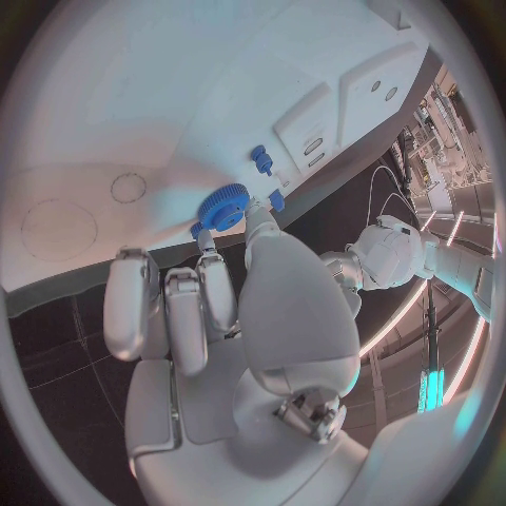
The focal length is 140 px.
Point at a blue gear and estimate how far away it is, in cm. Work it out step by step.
Position in the image: (224, 208)
Opposite edges: (201, 223), (246, 193)
Span in pixels = sqrt((246 - 201)^2 + (223 - 193)^2) = 54 px
Physical span ≈ 5.7 cm
Distance = focal length * physical span / span in pixels = 140 * 5.7 / 54 = 14.8 cm
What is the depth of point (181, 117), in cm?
5.8
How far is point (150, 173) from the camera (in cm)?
7.6
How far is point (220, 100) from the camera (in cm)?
6.1
